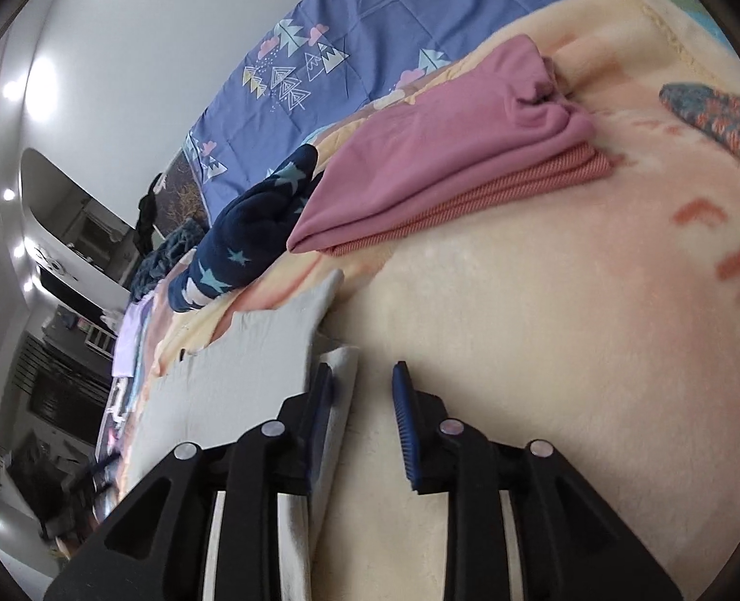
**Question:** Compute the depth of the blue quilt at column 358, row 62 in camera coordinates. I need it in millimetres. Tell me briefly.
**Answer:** Along the camera's viewing axis, the blue quilt at column 358, row 62 is 622 mm out.

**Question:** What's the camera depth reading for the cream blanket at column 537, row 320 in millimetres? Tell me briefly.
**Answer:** The camera sees the cream blanket at column 537, row 320 at a depth of 88 mm.

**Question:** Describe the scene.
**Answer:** A black two-fingered gripper reaches over a plush cream blanket with folded clothes laid out on it. There is a light grey garment near the gripper, a navy cloth with stars, and a pink folded stack, with blue tree-printed fabric behind. The tilted view also shows a room with bright ceiling lights on the left.

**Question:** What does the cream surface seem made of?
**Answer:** Soft, plush fabric

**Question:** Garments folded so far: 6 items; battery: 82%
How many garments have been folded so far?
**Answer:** So far, 6 items have been folded.

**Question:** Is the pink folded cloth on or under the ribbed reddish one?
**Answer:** On

